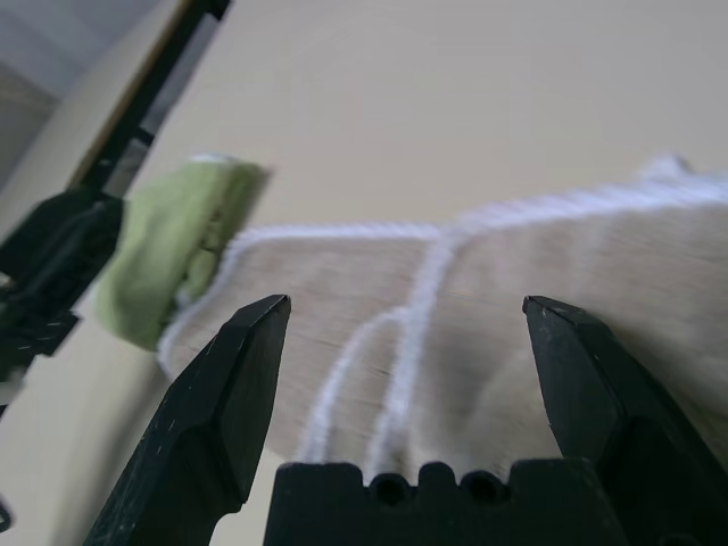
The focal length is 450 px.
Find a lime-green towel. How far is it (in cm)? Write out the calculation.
Pixel: (180, 222)
Edges: (120, 337), (212, 157)
Size in pixels = sqrt((212 - 120)**2 + (337 - 157)**2) = 202 px
Physical size ~ 14.3 cm
Distance from the camera = focal length * physical size / size in pixels = 450 * 14.3 / 202 = 31.9 cm
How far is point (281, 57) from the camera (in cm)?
45.1
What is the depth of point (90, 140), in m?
0.956
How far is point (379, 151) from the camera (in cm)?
26.7
